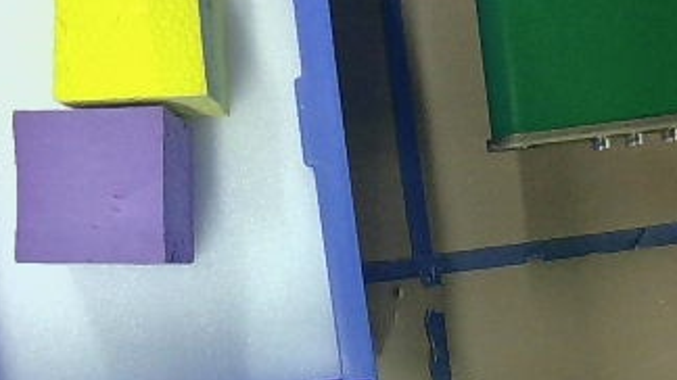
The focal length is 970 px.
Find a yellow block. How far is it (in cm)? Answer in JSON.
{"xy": [124, 21], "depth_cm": 36.9}
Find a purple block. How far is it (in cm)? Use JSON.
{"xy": [103, 184], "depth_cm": 37.2}
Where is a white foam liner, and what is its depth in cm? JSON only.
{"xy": [247, 132], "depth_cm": 43.5}
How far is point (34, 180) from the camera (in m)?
0.37
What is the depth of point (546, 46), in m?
0.39
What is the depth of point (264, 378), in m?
0.44
